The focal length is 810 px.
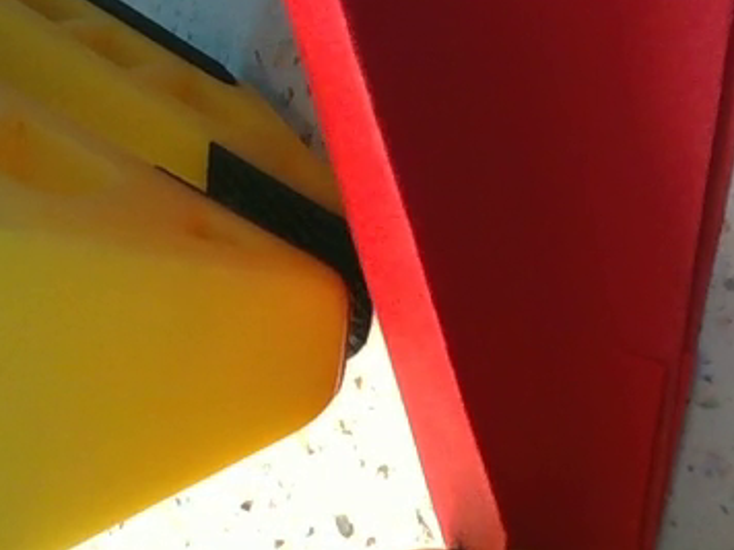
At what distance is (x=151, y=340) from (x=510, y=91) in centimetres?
4.2

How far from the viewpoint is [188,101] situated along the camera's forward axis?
99mm

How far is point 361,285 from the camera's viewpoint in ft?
0.297

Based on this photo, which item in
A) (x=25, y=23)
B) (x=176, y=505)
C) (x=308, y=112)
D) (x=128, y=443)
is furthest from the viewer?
(x=176, y=505)

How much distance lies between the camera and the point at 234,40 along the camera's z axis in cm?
12.9

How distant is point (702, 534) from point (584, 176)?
0.123ft

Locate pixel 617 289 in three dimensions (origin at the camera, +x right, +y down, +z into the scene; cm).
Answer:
(2.5, 0.1, 7.8)

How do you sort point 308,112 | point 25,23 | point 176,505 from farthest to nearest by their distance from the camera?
point 176,505, point 308,112, point 25,23

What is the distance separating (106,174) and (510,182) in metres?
0.038

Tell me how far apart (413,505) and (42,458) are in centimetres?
5.3

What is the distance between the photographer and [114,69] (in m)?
0.093

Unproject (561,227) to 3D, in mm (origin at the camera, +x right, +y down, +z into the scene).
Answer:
(20, -5, 81)

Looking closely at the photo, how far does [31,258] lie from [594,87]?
0.171 feet

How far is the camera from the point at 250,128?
0.098 m

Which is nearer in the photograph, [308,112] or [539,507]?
[539,507]

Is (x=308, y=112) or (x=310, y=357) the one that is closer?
(x=310, y=357)

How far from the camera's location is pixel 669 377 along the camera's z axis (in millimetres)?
76

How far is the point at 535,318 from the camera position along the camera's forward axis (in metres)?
0.083

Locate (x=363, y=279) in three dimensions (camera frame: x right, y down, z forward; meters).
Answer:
(0.000, 0.000, 0.091)

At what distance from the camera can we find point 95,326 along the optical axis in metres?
0.063

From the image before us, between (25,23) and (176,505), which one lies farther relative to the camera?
(176,505)

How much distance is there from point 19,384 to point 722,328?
0.198 ft

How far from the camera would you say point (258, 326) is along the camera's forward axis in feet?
0.236
